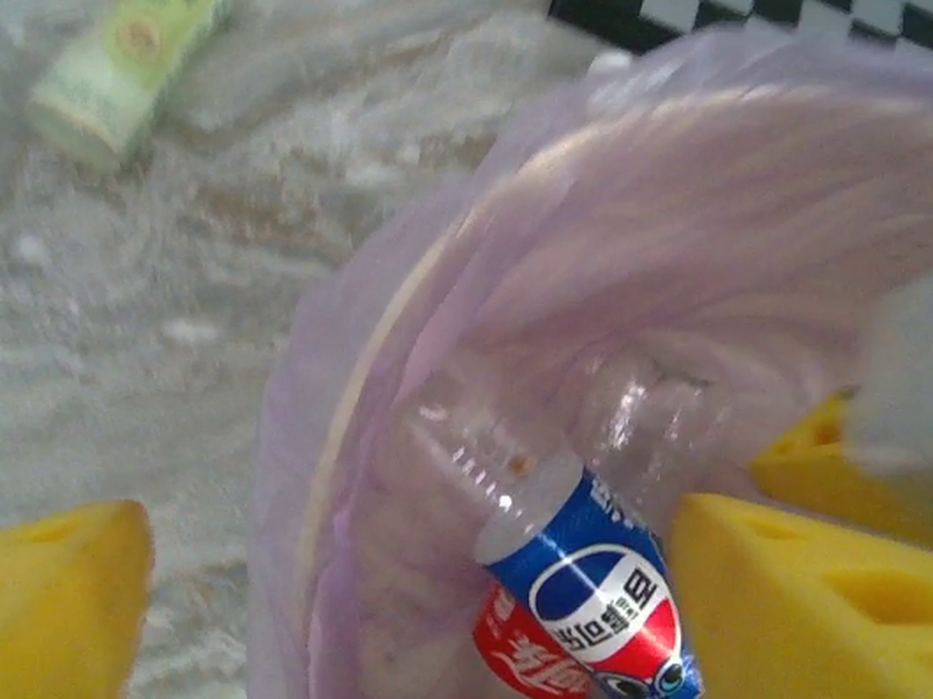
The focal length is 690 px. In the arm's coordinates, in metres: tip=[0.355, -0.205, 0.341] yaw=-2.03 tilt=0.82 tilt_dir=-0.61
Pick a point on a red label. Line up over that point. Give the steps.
Red label: at (515, 645)
Spot straight below the gripper: (318, 539)
Error right in the image ≈ 0.080 m
Error up in the image ≈ -0.042 m
Image right, in the arm's axes = (cos(yaw), sin(yaw)) = (cos(-2.03), sin(-2.03)) = (-0.443, -0.896)
Image up, in the arm's axes = (-sin(yaw), cos(yaw)) = (0.896, -0.443)
Move = error right × image right + error up × image up = 0.080 × (-0.443, -0.896) + (-0.042) × (0.896, -0.443) = (-0.073, -0.053) m
New position = tip + move = (0.355, -0.205) + (-0.073, -0.053) = (0.282, -0.258) m
Length of the move = √((-0.073)² + (-0.053)²) = 0.090 m
Lined up before moving (within 0.02 m)? 0.090 ≥ 0.02, so no
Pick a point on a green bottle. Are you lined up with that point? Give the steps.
Green bottle: at (92, 106)
Spot straight below the gripper: (318, 539)
Error right in the image ≈ -0.139 m
Error up in the image ≈ 0.229 m
Image right, in the arm's axes = (cos(yaw), sin(yaw)) = (cos(-2.03), sin(-2.03)) = (-0.443, -0.896)
Image up, in the arm's axes = (-sin(yaw), cos(yaw)) = (0.896, -0.443)
Move = error right × image right + error up × image up = -0.139 × (-0.443, -0.896) + 0.229 × (0.896, -0.443) = (0.267, 0.023) m
New position = tip + move = (0.355, -0.205) + (0.267, 0.023) = (0.622, -0.182) m
Length of the move = √(0.267² + 0.023²) = 0.268 m
Lined up (within 0.02 m)? 0.268 ≥ 0.02, so no
